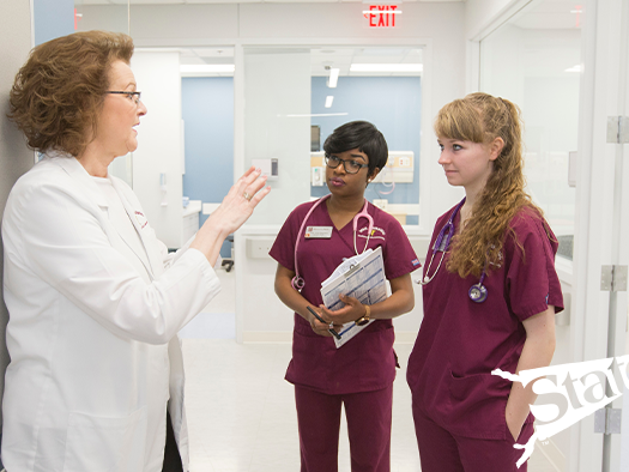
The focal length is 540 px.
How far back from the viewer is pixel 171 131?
22.2 feet

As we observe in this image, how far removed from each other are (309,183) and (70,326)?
3764mm

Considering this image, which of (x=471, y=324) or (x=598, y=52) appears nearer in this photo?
(x=471, y=324)

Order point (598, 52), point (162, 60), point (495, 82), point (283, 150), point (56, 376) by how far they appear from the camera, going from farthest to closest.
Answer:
point (162, 60), point (283, 150), point (495, 82), point (598, 52), point (56, 376)

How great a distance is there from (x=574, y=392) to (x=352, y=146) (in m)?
1.61

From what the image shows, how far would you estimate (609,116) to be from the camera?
2354mm

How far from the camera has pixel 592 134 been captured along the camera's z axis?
7.82ft

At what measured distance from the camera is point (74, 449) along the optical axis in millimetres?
991

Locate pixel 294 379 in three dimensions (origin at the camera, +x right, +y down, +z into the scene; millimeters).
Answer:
(-73, 505, 1885)

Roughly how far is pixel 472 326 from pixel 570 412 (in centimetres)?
149

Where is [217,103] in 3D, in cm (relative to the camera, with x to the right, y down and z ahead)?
(-153, -209, 838)

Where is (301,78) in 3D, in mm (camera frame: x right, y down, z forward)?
(-115, -1342, 4559)

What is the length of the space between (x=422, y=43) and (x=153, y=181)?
3924mm

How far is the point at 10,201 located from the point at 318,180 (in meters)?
3.80

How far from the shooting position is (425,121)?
459 centimetres

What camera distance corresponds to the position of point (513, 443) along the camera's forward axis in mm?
1347

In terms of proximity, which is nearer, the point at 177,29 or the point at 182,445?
the point at 182,445

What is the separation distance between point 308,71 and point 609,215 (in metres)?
2.85

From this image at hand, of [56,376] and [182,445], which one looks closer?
[56,376]

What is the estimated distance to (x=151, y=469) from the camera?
1.21m

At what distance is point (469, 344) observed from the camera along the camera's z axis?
1.40m

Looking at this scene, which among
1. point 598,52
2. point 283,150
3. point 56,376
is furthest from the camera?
point 283,150

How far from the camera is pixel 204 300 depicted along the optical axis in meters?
1.06
